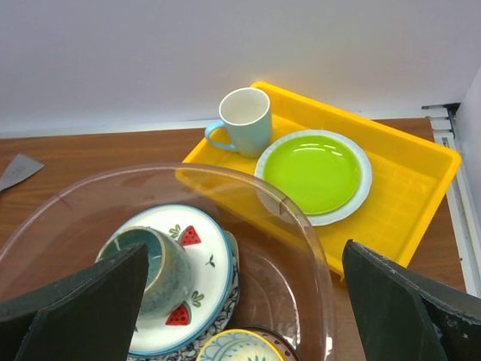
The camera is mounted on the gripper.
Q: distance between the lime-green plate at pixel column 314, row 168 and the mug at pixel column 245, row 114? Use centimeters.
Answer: 14 centimeters
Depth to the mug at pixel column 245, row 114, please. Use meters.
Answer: The mug at pixel column 245, row 114 sits about 0.56 meters away.
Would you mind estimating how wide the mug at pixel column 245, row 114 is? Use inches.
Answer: I'd put it at 4 inches.
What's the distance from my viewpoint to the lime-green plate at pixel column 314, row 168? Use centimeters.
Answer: Roughly 55 centimeters.
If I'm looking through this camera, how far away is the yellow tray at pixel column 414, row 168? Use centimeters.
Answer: The depth is 54 centimeters.
